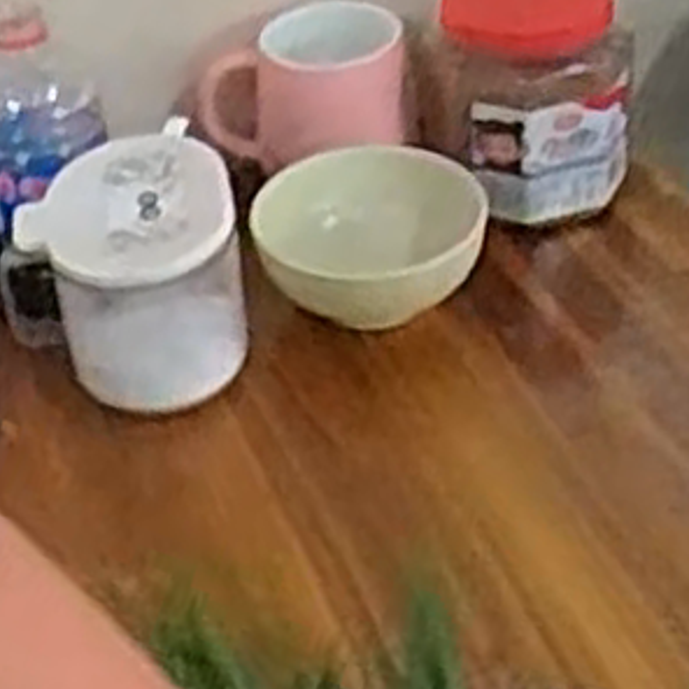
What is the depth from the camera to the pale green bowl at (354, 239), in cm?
85.4
